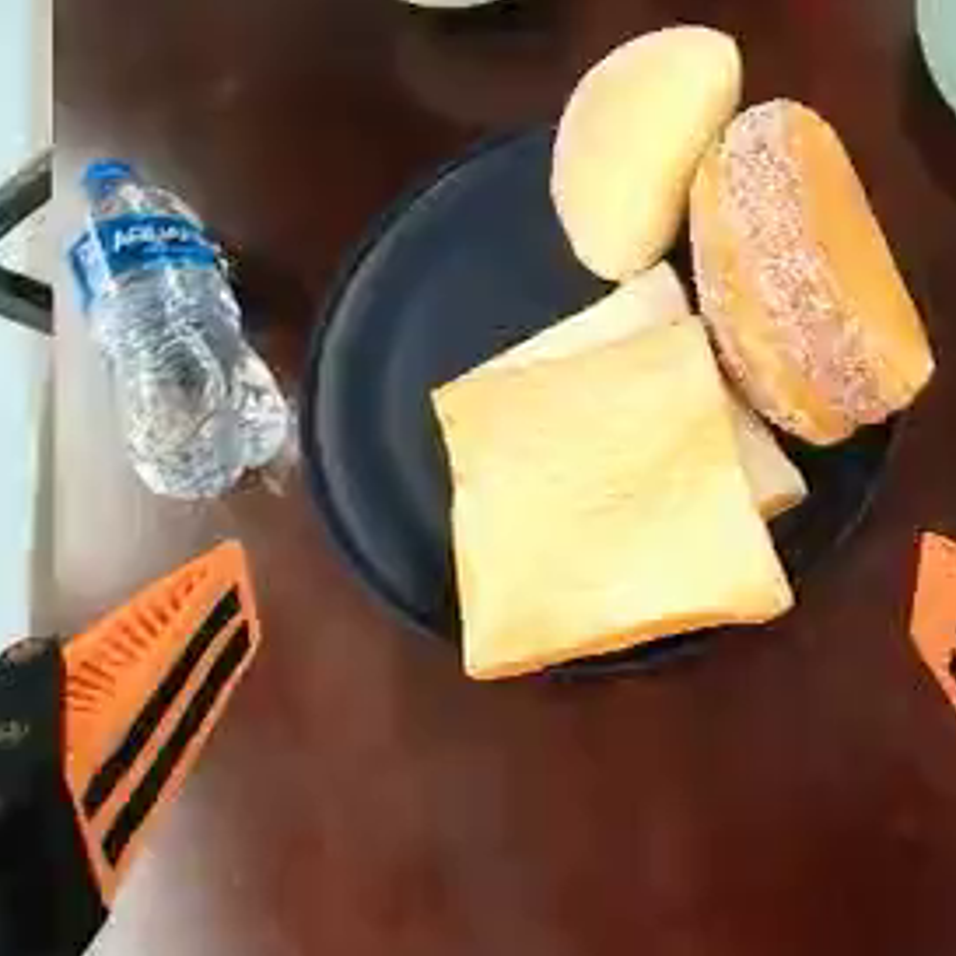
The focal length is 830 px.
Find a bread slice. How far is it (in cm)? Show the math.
Location: (607, 534)
Endpoints: (453, 529), (741, 466)
Span in pixels = sqrt((741 - 453)^2 + (529 - 466)^2) = 295 px
Real span: about 10.6 cm
Depth = focal length * real span / span in pixels = 830 * 10.6 / 295 = 29.8 cm
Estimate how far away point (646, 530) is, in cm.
28.7
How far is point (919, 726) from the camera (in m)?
0.274
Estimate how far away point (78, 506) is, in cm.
39.0
